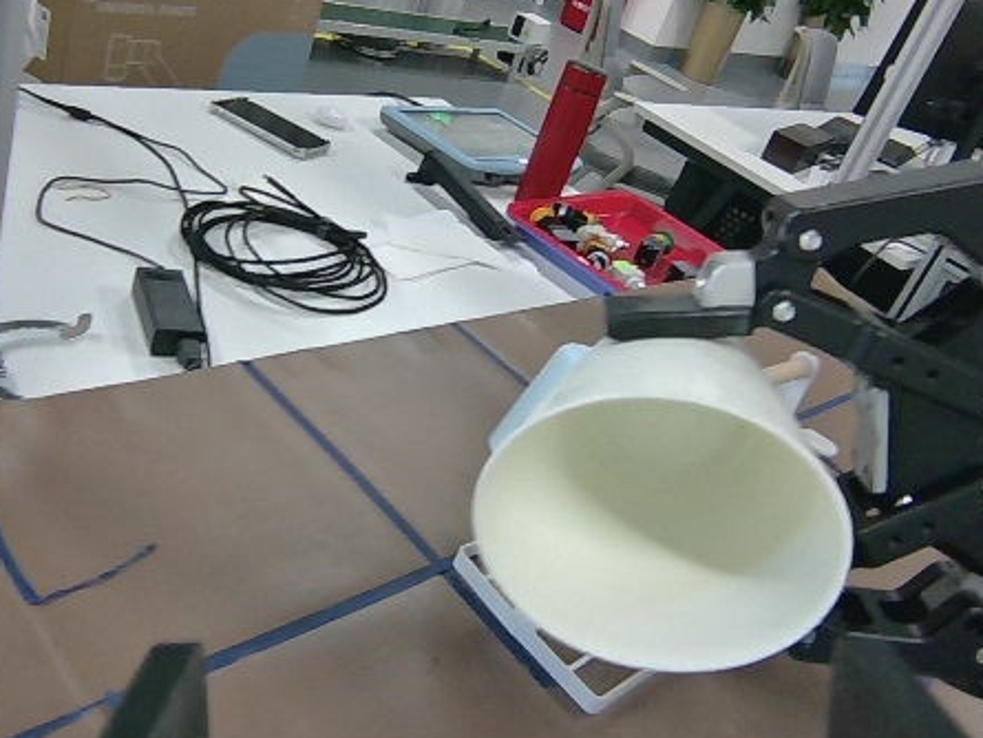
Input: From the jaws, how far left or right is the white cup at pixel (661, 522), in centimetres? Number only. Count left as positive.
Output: -4.9
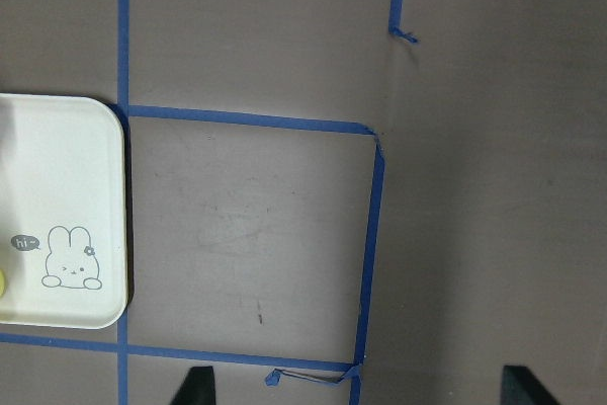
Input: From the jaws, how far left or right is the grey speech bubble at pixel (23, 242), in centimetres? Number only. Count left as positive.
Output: 30.9
